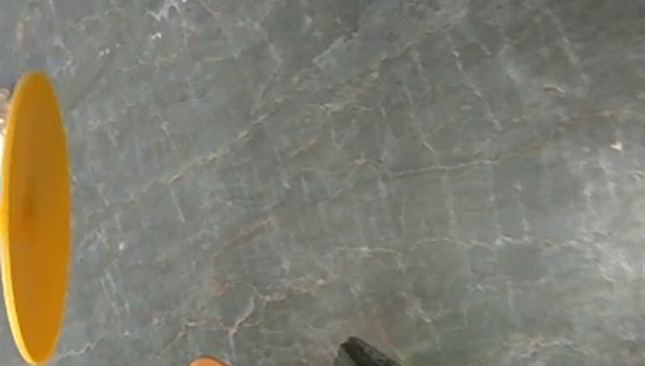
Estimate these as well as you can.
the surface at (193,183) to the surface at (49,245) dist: 26.8 centimetres
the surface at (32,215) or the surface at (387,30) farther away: The surface at (387,30)
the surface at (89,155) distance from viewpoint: 52.2 centimetres
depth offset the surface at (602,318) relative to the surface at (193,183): -15.7 centimetres
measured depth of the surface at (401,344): 34.6 centimetres
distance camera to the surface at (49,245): 17.3 centimetres
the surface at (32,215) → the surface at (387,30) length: 20.4 centimetres
